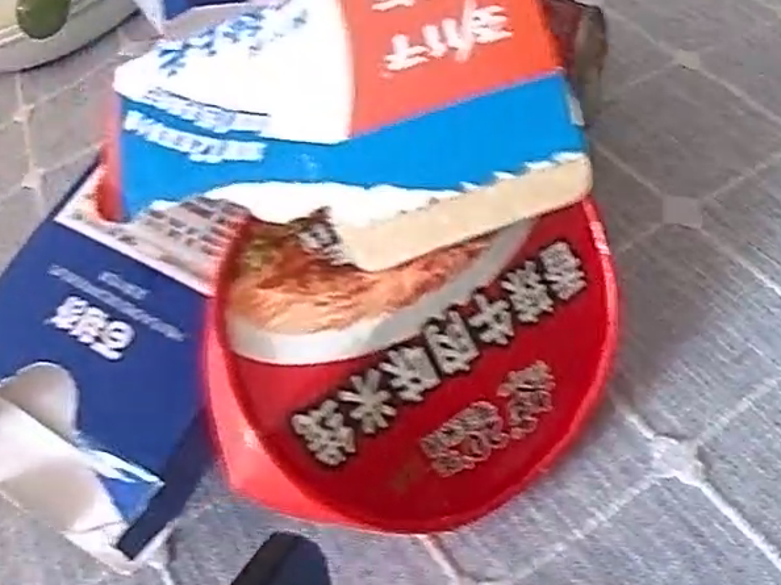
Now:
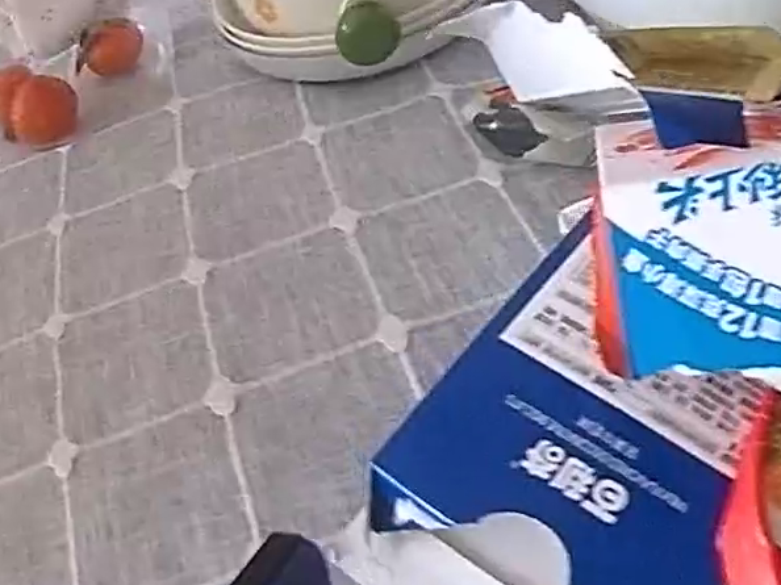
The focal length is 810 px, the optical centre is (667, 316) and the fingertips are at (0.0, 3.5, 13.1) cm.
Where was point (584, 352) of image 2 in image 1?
[99, 213]
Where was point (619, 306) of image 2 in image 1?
[118, 162]
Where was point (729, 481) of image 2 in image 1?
[222, 307]
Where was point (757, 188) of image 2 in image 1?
[239, 31]
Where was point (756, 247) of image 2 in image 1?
[231, 82]
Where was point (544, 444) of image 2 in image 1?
[72, 300]
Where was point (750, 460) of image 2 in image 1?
[217, 277]
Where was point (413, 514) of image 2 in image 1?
out of view
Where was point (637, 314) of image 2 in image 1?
[130, 165]
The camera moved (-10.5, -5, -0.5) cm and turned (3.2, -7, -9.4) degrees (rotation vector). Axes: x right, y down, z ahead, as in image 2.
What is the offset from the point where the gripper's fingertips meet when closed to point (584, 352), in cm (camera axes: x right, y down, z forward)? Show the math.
Match in image 1: (99, 213)
Lens distortion: too large to triangulate
Depth by eye ≈ 21.6 cm
Right of the camera = (x - centre x) * depth / focal length = (584 - 667) * 21.6 / 810 = -2.2 cm
Down from the camera = (y - centre y) * depth / focal length = (352 - 316) * 21.6 / 810 = 1.0 cm
From the fingertips = (right, down, depth) - fingertips = (-2.2, 1.0, 21.6) - (0.0, 3.5, 13.1) = (-2.2, -2.5, 8.5) cm
Between the fingers? no
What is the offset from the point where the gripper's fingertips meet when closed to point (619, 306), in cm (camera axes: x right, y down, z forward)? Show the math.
Match in image 1: (118, 162)
Lens distortion: too large to triangulate
Depth by eye ≈ 20.3 cm
Right of the camera = (x - centre x) * depth / focal length = (619 - 667) * 20.3 / 810 = -1.2 cm
Down from the camera = (y - centre y) * depth / focal length = (306 - 316) * 20.3 / 810 = -0.3 cm
From the fingertips = (right, down, depth) - fingertips = (-1.2, -0.3, 20.3) - (0.0, 3.5, 13.1) = (-1.2, -3.8, 7.2) cm
Between the fingers? no
